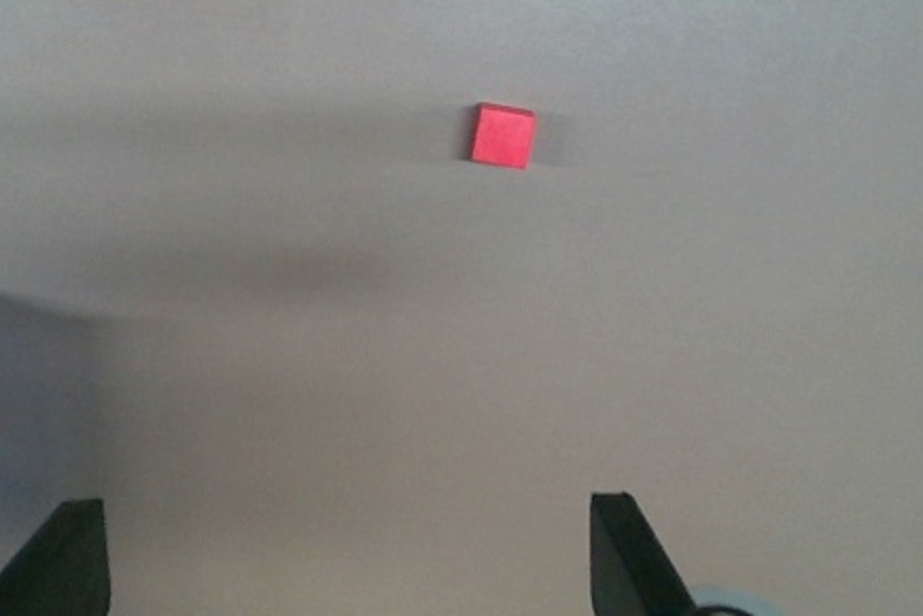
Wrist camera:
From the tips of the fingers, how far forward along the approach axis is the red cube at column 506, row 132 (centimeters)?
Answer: 37.1
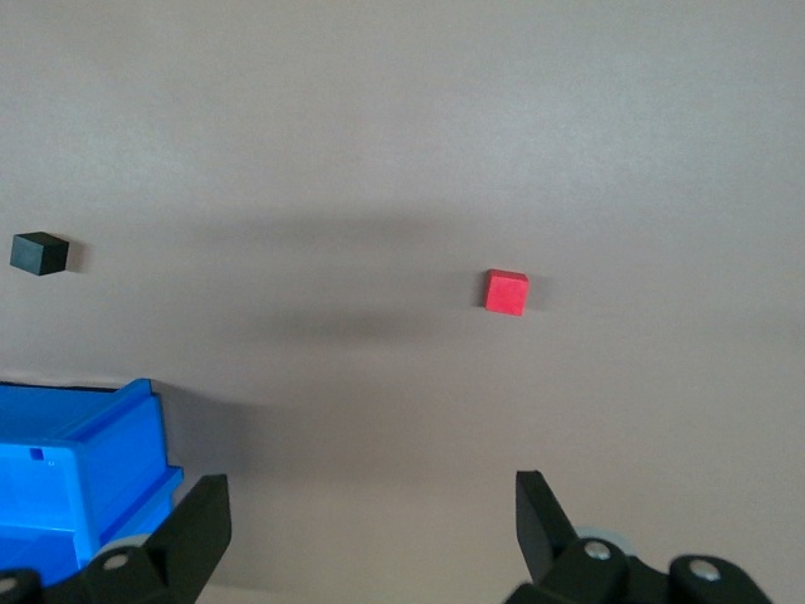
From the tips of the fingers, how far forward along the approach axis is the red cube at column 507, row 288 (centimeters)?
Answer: 30.3
